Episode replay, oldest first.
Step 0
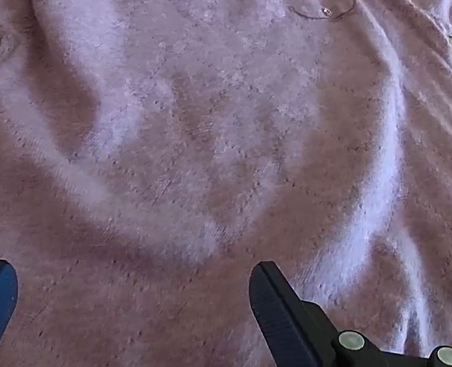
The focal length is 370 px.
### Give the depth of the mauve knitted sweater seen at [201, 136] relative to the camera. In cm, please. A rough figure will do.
23 centimetres

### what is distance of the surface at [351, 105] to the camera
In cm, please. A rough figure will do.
27 centimetres

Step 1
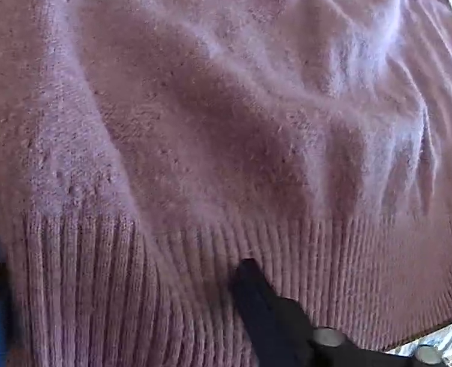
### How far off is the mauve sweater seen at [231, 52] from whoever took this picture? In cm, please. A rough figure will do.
15 centimetres

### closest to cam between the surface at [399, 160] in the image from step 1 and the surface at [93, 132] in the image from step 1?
the surface at [93, 132] in the image from step 1

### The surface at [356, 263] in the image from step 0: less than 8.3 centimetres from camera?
no

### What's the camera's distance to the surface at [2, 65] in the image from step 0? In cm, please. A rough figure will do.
21 centimetres

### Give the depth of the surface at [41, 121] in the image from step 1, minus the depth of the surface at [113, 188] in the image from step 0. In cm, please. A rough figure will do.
-11 centimetres

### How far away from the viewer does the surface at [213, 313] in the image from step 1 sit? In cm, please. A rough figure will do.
12 centimetres

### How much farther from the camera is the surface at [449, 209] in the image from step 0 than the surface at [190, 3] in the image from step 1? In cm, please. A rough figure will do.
8 centimetres

